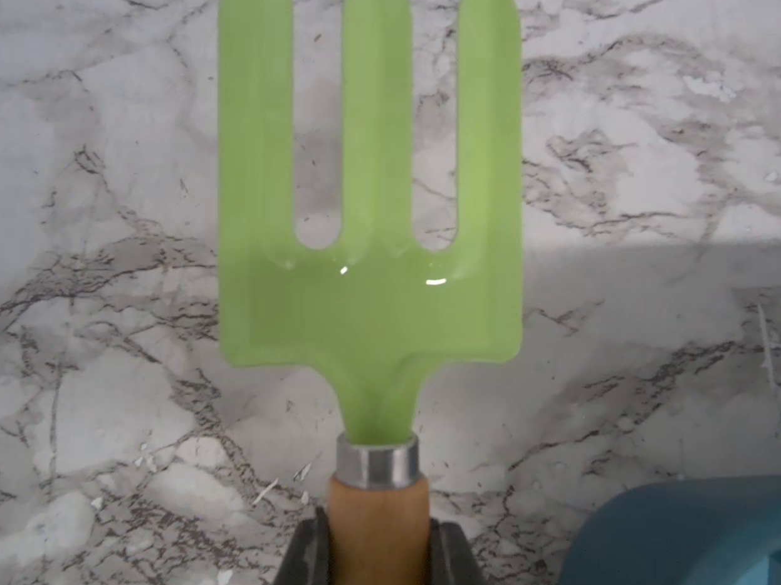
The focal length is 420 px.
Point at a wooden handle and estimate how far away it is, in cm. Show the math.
Pixel: (375, 521)
Endpoints: (331, 572), (427, 572)
Span in the image = 427 - 331 = 96 px
Real span: about 1.8 cm
Depth = focal length * real span / span in the image = 420 * 1.8 / 96 = 7.9 cm
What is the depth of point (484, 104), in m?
0.09
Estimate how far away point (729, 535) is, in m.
0.09
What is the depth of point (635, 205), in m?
0.17
